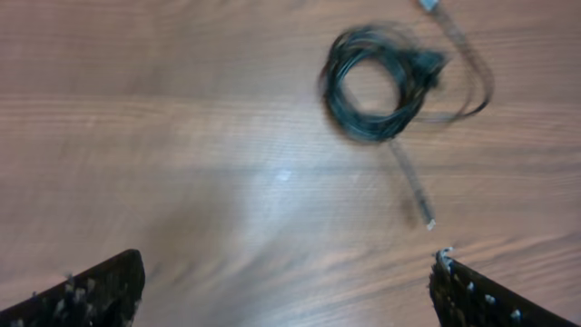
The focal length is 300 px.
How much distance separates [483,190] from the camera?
0.347 metres

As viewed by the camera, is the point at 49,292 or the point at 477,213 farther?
the point at 477,213

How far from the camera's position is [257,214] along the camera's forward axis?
29.8 cm

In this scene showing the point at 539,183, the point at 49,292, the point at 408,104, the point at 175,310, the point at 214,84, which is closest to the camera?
the point at 49,292

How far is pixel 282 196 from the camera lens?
30.5cm

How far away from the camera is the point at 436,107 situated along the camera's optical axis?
35.2 cm

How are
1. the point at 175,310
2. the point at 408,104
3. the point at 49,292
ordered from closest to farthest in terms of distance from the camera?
the point at 49,292, the point at 175,310, the point at 408,104

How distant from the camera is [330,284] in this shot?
0.301 metres

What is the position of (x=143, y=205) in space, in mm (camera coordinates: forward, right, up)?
(281, -141, -40)

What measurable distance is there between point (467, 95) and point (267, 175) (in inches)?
10.51

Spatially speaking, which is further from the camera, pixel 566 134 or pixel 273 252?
pixel 566 134

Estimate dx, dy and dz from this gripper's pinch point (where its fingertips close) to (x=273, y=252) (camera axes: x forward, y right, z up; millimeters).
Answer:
(200, -17, -55)

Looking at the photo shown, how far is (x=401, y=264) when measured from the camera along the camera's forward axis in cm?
31.7

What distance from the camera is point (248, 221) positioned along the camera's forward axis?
29.6 centimetres

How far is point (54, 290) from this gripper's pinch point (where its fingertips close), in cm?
6.0

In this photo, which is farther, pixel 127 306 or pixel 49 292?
pixel 127 306

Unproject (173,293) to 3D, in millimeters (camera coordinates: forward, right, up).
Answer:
(274, -110, -121)

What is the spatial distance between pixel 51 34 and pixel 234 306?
32.1 cm

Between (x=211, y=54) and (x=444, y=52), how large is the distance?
283mm

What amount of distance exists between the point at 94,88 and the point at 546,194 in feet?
1.728

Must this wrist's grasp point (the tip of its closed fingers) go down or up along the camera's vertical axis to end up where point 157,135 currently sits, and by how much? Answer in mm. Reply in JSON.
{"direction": "up", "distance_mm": 62}

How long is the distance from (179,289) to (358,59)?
0.307 metres

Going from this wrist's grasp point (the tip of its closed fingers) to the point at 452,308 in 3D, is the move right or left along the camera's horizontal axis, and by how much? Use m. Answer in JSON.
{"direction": "right", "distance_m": 0.047}

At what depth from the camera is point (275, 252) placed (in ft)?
0.971

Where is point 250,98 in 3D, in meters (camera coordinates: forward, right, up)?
(0.314, -0.044, 0.070)

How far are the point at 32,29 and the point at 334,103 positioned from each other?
0.309 metres

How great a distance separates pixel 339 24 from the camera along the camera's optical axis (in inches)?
13.61
